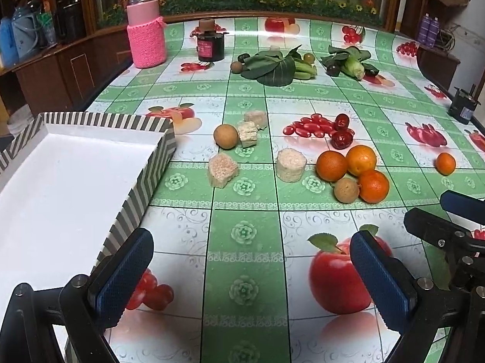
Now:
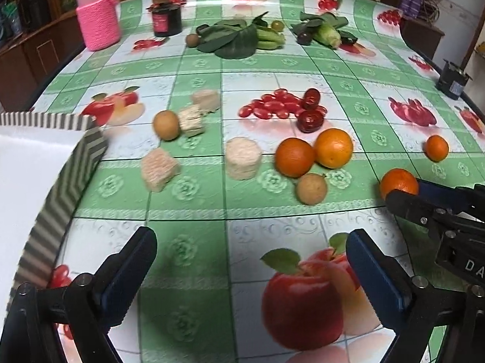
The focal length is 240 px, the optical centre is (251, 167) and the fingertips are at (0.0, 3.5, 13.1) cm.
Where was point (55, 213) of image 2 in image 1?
[136, 200]
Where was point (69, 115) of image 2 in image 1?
[144, 117]
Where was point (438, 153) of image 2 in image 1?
[446, 168]
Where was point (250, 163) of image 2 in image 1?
[298, 168]
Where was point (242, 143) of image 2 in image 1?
[291, 153]
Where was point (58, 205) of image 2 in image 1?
[139, 194]
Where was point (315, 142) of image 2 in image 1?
[347, 155]
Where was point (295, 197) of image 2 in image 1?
[332, 196]
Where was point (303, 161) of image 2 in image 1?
[339, 168]
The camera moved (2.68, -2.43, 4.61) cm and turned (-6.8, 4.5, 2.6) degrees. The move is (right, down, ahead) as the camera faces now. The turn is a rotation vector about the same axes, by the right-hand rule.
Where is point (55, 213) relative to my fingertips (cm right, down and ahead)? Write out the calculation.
Match in image 1: (136, 200)
Lens distortion: too large to triangulate
Depth ≈ 12.4 cm
Right of the camera ≈ -13.7 cm
Down from the camera ≈ 3.2 cm
From the fingertips = (right, down, depth) - fingertips = (-13.7, 3.2, 12.4) - (0.0, 3.5, 13.1) = (-13.7, -0.3, -0.7) cm
Between the fingers? no
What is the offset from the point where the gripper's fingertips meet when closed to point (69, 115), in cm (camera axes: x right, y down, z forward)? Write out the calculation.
Match in image 1: (144, 117)
Lens distortion: too large to triangulate
Depth ≈ 16.9 cm
Right of the camera ≈ -16.6 cm
Down from the camera ≈ -4.8 cm
From the fingertips = (right, down, depth) - fingertips = (-16.6, -4.8, 16.9) - (0.0, 3.5, 13.1) = (-16.6, -8.3, 3.8) cm
Between the fingers? no
